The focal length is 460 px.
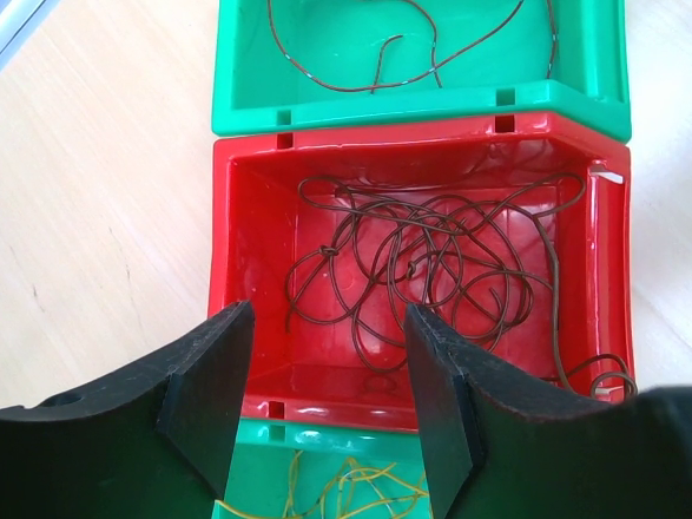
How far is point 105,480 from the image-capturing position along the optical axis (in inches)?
2.42

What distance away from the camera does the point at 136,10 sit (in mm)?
318

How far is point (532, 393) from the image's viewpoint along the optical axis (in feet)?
0.25

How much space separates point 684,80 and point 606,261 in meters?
0.11

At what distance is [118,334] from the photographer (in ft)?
0.99

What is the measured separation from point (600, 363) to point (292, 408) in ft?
0.41

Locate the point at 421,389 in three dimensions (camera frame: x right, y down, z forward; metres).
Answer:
(0.020, 0.035, 0.124)

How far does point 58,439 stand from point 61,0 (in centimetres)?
39.8

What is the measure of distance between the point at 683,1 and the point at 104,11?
35.7 centimetres

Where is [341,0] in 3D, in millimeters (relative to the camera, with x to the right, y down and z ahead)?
(-3, -152, 270)

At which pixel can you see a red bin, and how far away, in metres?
(237, 243), 0.204 metres

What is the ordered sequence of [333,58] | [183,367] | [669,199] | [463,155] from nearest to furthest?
1. [183,367]
2. [463,155]
3. [669,199]
4. [333,58]

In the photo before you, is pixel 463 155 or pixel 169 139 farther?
pixel 169 139

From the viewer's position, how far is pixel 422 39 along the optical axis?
0.26m

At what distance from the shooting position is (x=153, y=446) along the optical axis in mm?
76

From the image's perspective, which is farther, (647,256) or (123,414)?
(647,256)

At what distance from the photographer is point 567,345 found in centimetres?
21.0

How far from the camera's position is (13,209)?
0.34m
